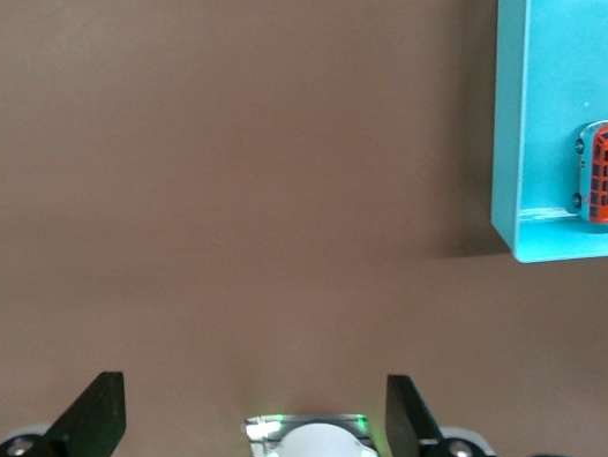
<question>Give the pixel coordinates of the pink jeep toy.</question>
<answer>Can't see any pink jeep toy</answer>
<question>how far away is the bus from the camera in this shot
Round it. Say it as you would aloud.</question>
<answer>Twenty-one inches</answer>
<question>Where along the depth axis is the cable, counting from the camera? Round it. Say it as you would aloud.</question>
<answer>Not visible</answer>
